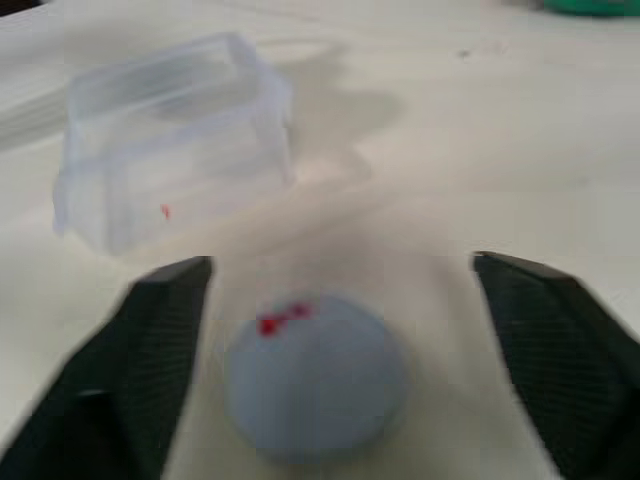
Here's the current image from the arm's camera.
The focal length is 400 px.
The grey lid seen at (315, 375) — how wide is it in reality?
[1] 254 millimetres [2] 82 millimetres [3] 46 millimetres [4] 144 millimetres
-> 3
